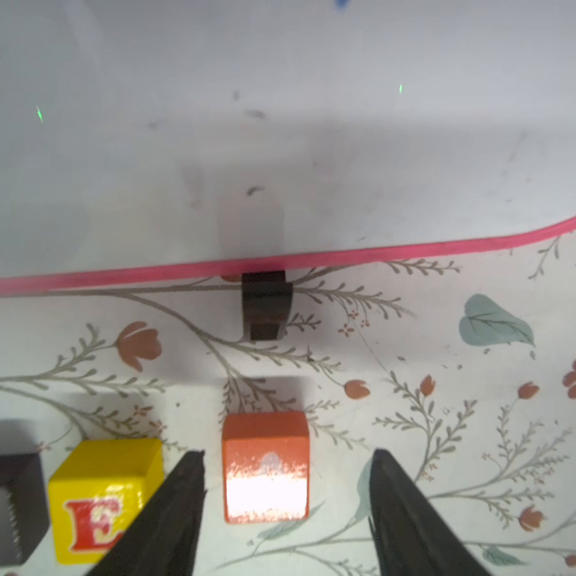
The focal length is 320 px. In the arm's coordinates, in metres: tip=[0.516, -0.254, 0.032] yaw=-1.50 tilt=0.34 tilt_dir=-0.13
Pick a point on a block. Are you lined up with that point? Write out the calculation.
Block: pixel (267, 438)
Going straight down, the gripper lands at: (294, 449)
Offset right in the picture ≈ -0.008 m
Offset up in the picture ≈ 0.004 m
Picture right, in the arm's axes = (cos(yaw), sin(yaw)) = (cos(-1.50), sin(-1.50)) = (0.071, -0.997)
Picture up, in the arm's axes = (-sin(yaw), cos(yaw)) = (0.997, 0.071)
Move = offset right · picture right + offset up · picture up = -0.008 · (0.071, -0.997) + 0.004 · (0.997, 0.071) = (0.003, 0.008) m
New position = tip + move = (0.516, -0.254) + (0.003, 0.008) = (0.519, -0.246) m
Distance to move = √(0.003² + 0.008²) = 0.009 m
Lined up (within 0.02 m)? 0.009 < 0.02, so yes
